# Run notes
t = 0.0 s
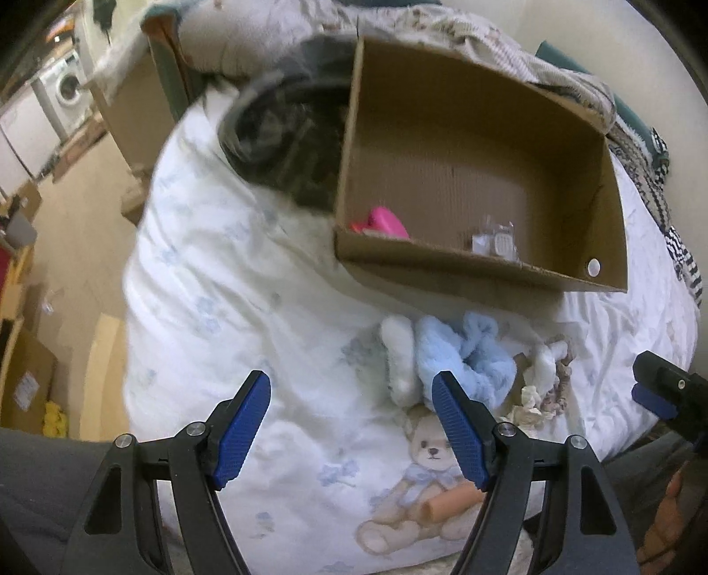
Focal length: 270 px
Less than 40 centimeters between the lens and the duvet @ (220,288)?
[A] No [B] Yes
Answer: B
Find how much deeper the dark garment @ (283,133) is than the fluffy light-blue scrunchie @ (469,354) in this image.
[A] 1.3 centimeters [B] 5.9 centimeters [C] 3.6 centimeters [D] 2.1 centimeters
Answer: C
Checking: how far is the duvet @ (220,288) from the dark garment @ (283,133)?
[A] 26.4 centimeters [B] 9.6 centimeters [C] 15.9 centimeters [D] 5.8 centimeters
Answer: C
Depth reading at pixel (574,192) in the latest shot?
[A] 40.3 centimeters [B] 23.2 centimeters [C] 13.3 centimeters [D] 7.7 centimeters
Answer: B
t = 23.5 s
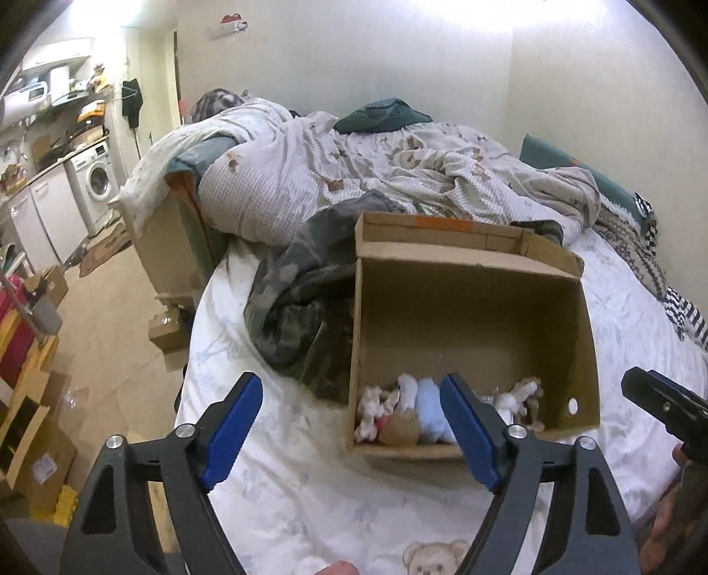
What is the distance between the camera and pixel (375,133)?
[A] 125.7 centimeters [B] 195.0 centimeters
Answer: A
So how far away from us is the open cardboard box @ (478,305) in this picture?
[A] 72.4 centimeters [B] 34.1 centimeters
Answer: B
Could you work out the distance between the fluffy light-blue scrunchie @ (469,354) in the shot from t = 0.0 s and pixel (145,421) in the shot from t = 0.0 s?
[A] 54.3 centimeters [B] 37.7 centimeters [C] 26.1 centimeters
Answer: C
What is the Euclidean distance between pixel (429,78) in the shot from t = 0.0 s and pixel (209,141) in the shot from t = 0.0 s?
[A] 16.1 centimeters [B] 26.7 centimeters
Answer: B
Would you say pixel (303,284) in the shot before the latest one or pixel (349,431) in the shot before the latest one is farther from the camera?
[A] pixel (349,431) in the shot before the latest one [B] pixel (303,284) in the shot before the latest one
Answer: B
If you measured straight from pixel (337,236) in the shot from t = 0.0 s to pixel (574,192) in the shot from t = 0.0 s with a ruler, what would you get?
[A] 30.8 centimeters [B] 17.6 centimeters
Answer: A
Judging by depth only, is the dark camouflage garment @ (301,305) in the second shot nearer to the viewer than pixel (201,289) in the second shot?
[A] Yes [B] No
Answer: A
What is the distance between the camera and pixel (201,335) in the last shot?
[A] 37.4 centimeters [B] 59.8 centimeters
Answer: A
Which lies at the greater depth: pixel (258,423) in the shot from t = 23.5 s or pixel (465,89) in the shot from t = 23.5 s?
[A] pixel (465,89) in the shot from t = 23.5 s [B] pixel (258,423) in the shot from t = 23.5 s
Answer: A
